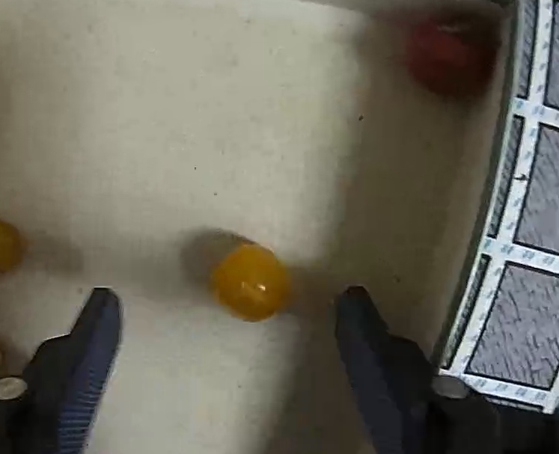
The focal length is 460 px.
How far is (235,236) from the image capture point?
138 mm

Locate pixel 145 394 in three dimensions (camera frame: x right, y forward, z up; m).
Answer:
(-0.045, 0.148, -0.059)

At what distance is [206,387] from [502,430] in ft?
0.321

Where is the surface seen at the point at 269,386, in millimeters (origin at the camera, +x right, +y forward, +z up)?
(-2, 141, -51)

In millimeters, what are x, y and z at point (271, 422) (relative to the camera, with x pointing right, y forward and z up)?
(-1, 142, -64)

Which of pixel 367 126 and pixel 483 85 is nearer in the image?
pixel 483 85

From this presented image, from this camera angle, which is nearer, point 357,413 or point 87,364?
point 87,364

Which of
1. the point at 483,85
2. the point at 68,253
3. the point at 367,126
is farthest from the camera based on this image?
the point at 68,253

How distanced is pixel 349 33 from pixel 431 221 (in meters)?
0.060

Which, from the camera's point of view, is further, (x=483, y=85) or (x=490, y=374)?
(x=490, y=374)

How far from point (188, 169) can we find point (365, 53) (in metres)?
0.064

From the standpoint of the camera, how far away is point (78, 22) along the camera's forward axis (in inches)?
5.60

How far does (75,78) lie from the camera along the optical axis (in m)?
0.144

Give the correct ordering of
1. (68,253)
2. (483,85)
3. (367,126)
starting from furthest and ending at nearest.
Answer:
(68,253) > (367,126) > (483,85)

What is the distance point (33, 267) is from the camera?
153mm

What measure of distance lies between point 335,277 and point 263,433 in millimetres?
58

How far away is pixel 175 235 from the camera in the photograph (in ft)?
0.465

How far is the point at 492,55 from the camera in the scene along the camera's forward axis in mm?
103

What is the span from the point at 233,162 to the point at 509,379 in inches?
4.42

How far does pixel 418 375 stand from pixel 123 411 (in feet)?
0.367

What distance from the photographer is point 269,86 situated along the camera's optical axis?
0.437 feet

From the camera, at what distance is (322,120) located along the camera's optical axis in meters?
0.131

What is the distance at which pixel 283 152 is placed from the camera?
0.439 ft
